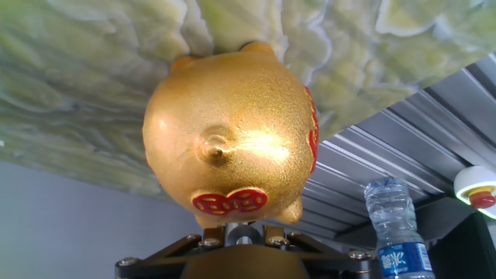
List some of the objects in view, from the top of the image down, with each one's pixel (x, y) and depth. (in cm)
- gold piggy bank: [232, 137]; 20.7 cm
- red emergency stop button: [480, 200]; 45.2 cm
- clear plastic water bottle: [401, 251]; 43.0 cm

